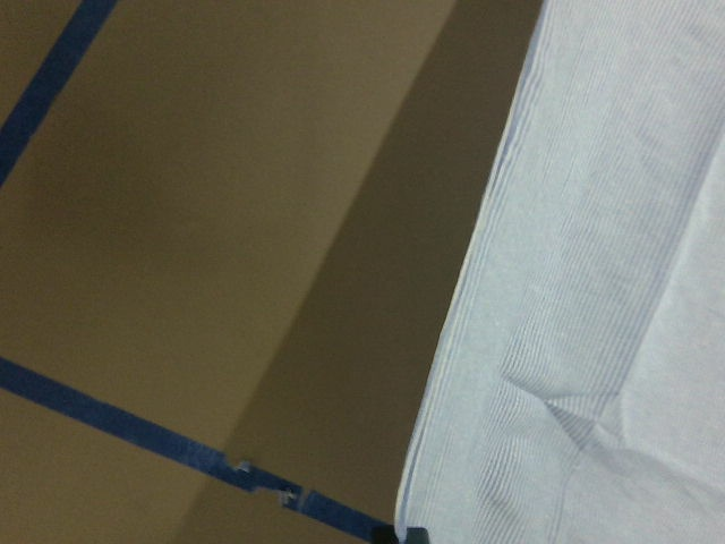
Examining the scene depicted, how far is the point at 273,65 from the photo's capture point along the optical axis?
0.207 meters

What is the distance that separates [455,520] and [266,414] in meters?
0.088

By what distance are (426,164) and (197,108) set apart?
94 mm

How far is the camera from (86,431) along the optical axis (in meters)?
0.193

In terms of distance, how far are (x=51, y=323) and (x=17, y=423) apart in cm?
3.7

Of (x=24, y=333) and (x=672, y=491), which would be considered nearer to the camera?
(x=24, y=333)

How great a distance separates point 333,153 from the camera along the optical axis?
21.3 centimetres

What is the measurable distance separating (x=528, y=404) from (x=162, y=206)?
169 millimetres

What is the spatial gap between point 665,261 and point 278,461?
0.195 metres

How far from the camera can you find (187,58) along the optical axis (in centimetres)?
19.9

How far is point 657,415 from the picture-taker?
239 mm

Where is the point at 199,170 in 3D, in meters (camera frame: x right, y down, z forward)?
(-0.062, -0.040, 0.201)

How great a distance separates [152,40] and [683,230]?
0.244 metres

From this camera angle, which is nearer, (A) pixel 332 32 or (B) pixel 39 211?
(B) pixel 39 211

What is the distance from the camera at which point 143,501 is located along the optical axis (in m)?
0.198

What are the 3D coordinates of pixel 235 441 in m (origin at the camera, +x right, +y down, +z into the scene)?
(-0.050, 0.065, 0.207)

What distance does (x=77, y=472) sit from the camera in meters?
0.192

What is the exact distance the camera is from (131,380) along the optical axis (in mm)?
197

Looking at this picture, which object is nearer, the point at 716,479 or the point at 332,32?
the point at 332,32

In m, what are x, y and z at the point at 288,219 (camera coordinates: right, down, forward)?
(-0.030, -0.022, 0.210)

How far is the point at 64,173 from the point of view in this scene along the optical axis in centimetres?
19.0
